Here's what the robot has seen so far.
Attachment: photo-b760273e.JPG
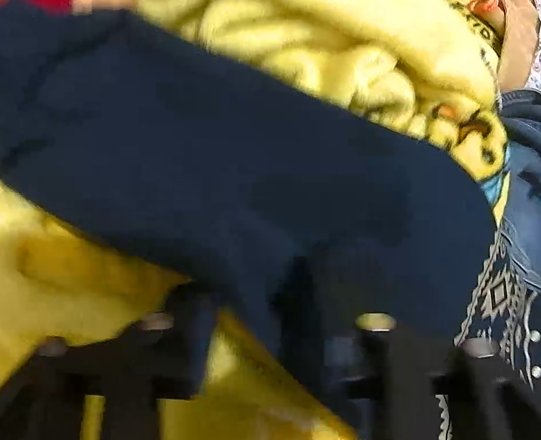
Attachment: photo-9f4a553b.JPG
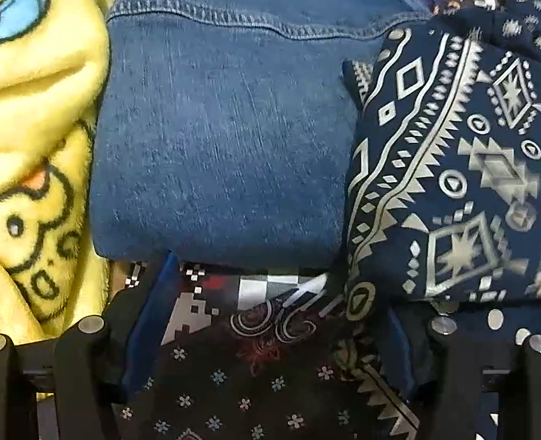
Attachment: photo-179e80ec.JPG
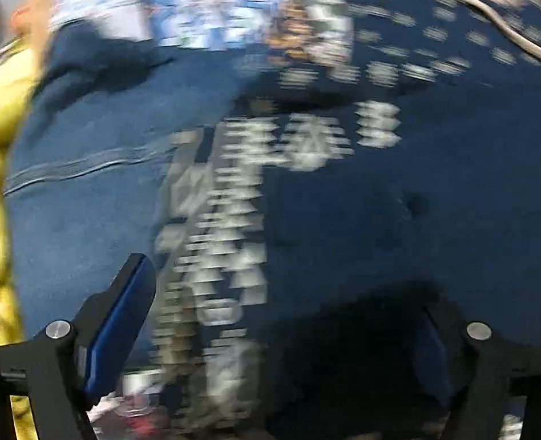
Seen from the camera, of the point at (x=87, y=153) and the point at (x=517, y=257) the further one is the point at (x=87, y=153).
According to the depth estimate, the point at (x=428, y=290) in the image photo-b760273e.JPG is 11.9cm from the camera.
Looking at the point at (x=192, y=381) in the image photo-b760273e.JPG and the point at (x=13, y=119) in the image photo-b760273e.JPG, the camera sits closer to the point at (x=192, y=381) in the image photo-b760273e.JPG.
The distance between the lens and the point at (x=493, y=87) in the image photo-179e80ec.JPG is 15.0cm.
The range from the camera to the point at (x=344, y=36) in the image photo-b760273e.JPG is 12.9cm.
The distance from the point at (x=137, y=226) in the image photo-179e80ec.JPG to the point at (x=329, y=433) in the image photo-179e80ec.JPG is 15.5cm.
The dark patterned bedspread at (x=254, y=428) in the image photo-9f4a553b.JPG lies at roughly 12.0cm from the camera.
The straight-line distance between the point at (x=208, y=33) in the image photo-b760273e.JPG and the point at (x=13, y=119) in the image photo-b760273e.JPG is 8.7cm.
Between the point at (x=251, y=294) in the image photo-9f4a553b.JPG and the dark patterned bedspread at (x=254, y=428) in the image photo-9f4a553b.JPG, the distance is 6.1cm.
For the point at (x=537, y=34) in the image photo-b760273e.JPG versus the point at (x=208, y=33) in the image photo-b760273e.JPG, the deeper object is the point at (x=537, y=34) in the image photo-b760273e.JPG.
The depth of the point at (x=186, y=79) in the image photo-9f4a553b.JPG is 15.3cm.
